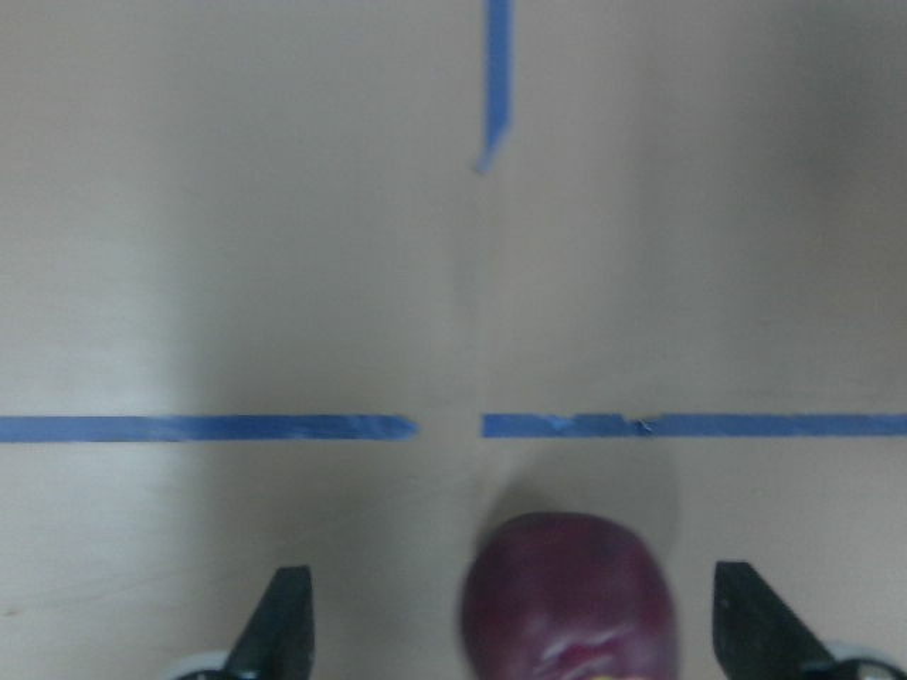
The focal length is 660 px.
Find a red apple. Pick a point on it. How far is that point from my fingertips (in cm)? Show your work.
Where the fingertips would meet: pixel (508, 578), depth: about 16.0 cm
Red apple: pixel (564, 594), depth: about 20.9 cm
Ahead = object depth - fingertip depth = 20.9 - 16.0 = 4.9 cm
Right of the fingertips: about 2.2 cm
Down from the fingertips: about 2.3 cm
Distance = sqrt(ahead^2 + right^2 + down^2) = sqrt(4.9^2 + 2.2^2 + 2.3^2) = 5.8 cm
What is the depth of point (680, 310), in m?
0.267
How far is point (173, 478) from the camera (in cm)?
25.4
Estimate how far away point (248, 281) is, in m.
0.249
